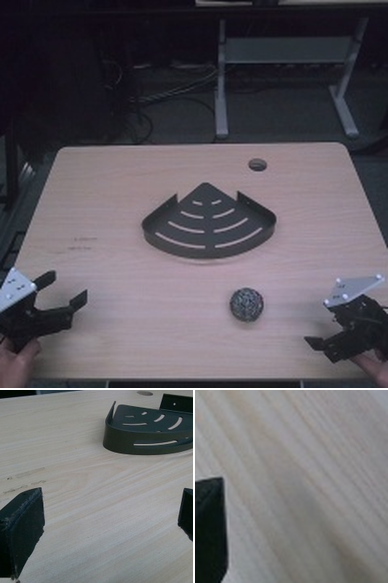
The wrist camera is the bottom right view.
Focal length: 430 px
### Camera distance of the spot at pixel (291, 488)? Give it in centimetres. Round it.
14

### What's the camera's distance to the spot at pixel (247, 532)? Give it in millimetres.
140

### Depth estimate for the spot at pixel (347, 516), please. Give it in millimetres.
136

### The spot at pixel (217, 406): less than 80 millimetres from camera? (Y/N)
N

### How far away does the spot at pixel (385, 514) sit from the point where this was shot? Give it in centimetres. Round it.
13

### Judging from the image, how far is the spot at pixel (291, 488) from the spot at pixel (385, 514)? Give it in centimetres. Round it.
3

